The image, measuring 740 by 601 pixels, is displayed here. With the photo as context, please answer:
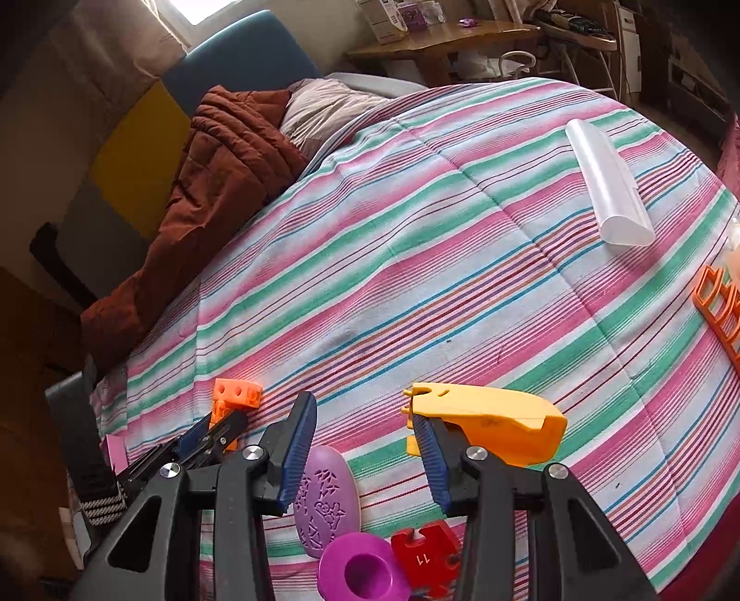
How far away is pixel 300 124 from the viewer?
39.1 centimetres

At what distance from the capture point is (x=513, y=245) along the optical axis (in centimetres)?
17.9

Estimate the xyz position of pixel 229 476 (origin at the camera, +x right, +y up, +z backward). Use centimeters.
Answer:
(-3.7, -4.2, -6.3)

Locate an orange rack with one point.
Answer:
(719, 307)

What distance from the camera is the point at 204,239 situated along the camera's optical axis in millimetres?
315

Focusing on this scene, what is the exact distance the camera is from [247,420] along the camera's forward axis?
209 mm

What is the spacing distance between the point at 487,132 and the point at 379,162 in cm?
12.8

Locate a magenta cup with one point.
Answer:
(364,570)

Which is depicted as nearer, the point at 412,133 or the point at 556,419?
the point at 556,419

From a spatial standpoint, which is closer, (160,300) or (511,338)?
(511,338)

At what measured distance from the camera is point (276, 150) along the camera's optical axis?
330 mm

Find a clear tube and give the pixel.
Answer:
(608, 183)

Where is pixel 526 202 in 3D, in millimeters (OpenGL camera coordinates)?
(132, 98, -188)

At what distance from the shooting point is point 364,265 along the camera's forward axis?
0.745 feet

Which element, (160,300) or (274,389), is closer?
(274,389)

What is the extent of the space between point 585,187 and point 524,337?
15.7 cm

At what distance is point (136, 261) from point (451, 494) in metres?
1.076

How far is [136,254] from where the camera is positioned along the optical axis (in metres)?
0.715

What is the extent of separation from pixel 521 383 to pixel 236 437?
0.661 feet

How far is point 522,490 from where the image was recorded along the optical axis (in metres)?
0.061
